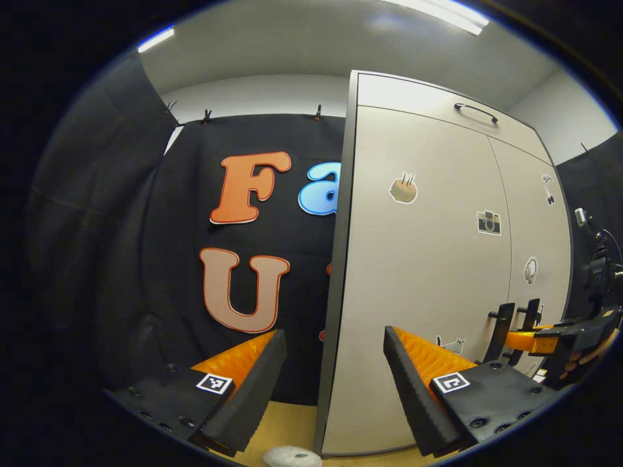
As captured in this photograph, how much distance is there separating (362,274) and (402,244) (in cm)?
6.2

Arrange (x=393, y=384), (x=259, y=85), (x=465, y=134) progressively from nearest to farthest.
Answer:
(x=393, y=384) < (x=465, y=134) < (x=259, y=85)

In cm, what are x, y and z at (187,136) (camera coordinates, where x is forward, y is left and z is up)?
(77.3, 61.6, 53.0)

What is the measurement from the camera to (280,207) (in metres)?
0.67

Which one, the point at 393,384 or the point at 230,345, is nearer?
the point at 393,384

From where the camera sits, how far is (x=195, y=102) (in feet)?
3.17

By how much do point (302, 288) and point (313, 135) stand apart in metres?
0.65

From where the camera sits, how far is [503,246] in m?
0.21

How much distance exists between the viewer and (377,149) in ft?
0.85

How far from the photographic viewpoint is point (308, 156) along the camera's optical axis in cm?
71.9

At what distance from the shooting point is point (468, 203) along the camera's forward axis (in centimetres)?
22.7

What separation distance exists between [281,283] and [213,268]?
247mm

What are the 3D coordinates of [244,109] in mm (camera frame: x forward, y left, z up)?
(924, 398, 784)

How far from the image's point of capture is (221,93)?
38.62 inches

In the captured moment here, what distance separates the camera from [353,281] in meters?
0.22

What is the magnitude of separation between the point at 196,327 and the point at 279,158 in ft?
2.56

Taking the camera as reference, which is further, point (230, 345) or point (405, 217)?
point (230, 345)

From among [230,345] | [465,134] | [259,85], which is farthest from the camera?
[259,85]

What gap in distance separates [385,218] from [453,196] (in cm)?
11.3

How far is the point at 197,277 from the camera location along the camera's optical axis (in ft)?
2.12

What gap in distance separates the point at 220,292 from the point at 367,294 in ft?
1.89

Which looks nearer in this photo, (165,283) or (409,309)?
(409,309)

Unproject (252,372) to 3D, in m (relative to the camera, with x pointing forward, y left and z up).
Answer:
(0.084, 0.034, -0.083)
